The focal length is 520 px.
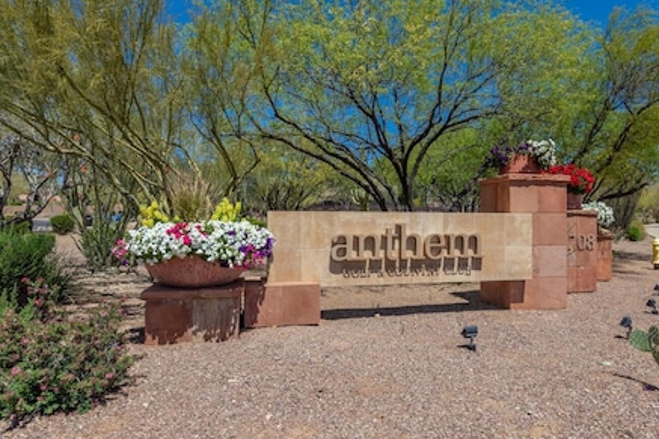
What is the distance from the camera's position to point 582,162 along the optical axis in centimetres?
1519

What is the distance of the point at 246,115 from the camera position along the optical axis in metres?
9.98

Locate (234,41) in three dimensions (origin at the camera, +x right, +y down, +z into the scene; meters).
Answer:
(-1.54, -2.92, 8.66)

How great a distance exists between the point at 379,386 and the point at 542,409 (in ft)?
4.50

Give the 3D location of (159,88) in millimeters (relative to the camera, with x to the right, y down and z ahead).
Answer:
(-3108, -2421, 9839)

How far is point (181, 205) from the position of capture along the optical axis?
7252 millimetres

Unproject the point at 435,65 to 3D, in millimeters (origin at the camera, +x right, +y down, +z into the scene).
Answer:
(2155, -3129, 10406)

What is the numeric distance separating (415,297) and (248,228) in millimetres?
4345

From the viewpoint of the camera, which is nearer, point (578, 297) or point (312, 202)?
point (578, 297)

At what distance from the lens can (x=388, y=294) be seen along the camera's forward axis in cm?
995

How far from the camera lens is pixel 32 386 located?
166 inches

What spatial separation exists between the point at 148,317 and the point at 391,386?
9.84 ft

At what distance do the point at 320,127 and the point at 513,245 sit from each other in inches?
207

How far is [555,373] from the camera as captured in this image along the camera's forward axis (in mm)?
4945

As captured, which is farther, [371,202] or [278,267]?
[371,202]

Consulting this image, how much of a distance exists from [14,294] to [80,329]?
3.52 m

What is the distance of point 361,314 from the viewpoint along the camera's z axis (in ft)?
26.7

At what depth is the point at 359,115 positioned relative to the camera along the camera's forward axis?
11.7m

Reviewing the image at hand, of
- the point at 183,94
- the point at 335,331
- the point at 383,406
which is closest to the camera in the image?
the point at 383,406

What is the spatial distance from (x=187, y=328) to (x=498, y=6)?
8.14 meters

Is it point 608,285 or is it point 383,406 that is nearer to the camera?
point 383,406

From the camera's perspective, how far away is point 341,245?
7277mm

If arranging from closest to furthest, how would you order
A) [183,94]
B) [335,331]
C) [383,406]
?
[383,406]
[335,331]
[183,94]
